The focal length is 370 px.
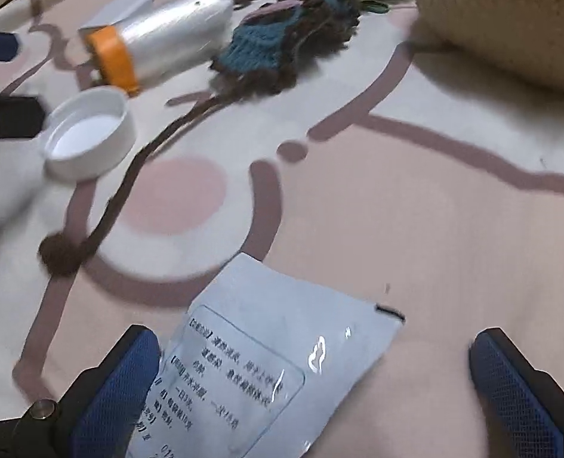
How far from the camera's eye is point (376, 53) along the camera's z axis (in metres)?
0.19

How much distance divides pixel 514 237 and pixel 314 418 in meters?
0.09

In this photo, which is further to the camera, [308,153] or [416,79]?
[416,79]

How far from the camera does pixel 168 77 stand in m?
0.20

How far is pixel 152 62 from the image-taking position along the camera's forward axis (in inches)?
7.13

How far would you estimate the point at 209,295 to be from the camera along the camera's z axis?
4.49 inches

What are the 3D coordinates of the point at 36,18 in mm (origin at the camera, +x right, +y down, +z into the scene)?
(-242, -197, 251)

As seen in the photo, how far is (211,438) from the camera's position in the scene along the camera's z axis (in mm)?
88

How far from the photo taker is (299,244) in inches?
4.78

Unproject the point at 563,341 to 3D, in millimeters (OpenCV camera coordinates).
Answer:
(90, 37, 89)

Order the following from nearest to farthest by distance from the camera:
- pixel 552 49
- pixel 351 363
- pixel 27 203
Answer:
pixel 351 363
pixel 552 49
pixel 27 203

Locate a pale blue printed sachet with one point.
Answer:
[256, 377]

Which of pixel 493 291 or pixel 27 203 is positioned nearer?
pixel 493 291

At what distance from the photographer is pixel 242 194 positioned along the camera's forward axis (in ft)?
0.45

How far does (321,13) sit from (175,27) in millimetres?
82

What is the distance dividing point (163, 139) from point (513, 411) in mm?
168

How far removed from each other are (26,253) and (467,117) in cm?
20.5

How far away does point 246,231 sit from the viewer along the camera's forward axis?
0.417ft
